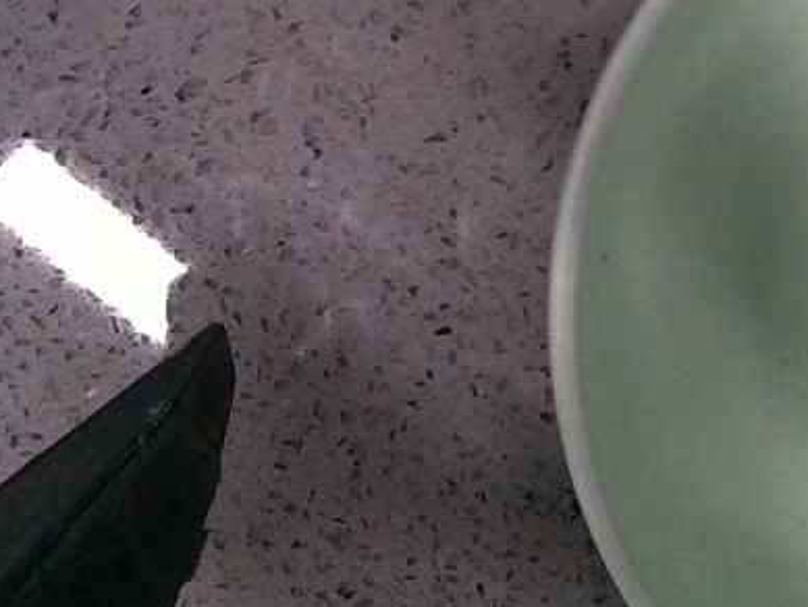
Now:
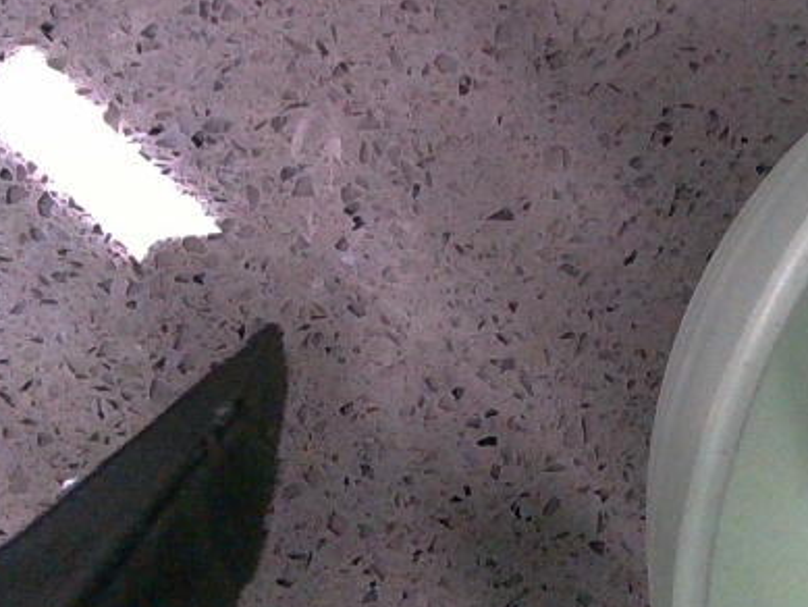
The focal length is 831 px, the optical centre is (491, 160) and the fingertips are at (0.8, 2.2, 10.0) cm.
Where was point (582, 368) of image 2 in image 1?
[517, 262]
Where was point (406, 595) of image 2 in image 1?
[385, 470]
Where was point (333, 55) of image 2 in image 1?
[285, 17]
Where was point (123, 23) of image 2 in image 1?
[114, 6]
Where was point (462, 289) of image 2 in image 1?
[408, 202]
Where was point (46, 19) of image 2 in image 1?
[52, 8]
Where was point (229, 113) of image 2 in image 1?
[204, 71]
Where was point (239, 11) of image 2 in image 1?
out of view
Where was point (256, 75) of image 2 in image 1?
[224, 39]
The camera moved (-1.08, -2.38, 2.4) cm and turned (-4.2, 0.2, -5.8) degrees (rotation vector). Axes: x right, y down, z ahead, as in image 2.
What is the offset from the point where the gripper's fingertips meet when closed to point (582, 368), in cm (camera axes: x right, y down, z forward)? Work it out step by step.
In image 1: (517, 262)
Lens distortion: small
With the camera's turn undone = (517, 262) rotated by (4.2, -0.2, 5.8) degrees = (507, 203)
Parallax in y = 203 − 368 = -165 px
Pixels from centre = 203 − 160 = 43 px
Depth = (focal length × move down − pixels from centre × move ahead) / parallax = (831 × (-2.38) − 43 × 2.4) / (-165) = (-1977.78 − 103.2) / (-165) = -2080.98 / (-165) = 12.6 cm
Right of the camera = (x − centre x) × depth / focal length = (582 − 491) × 12.6 / 831 = 1.4 cm
Down from the camera = (y − centre y) × depth / focal length = (368 − 160) × 12.6 / 831 = 3.2 cm
Offset = (right, down, depth) − fingertips = (1.4, 3.2, 12.6) − (0.8, 2.2, 10.0) = (0.6, 1.0, 2.6) cm
If I closed now, would that point be between the fingertips? no
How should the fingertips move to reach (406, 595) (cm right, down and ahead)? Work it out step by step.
In image 1: (385, 470)
Lens distortion: small
With the camera's turn undone = (385, 470) rotated by (4.2, -0.2, 5.8) degrees = (358, 391)
Parallax in y = 391 − 595 = -204 px
Pixels from centre = 391 − 160 = 231 px
Depth = (focal length × move down − pixels from centre × move ahead) / parallax = (831 × (-2.38) − 231 × 2.4) / (-204) = (-1977.78 − 554.4) / (-204) = -2532.18 / (-204) = 12.4 cm
Right of the camera = (x − centre x) × depth / focal length = (406 − 491) × 12.4 / 831 = -1.3 cm
Down from the camera = (y − centre y) × depth / focal length = (595 − 160) × 12.4 / 831 = 6.5 cm
Offset = (right, down, depth) − fingertips = (-1.3, 6.5, 12.4) − (0.8, 2.2, 10.0) = (-2.1, 4.3, 2.4) cm
If I closed now, would that point be between the fingertips? no
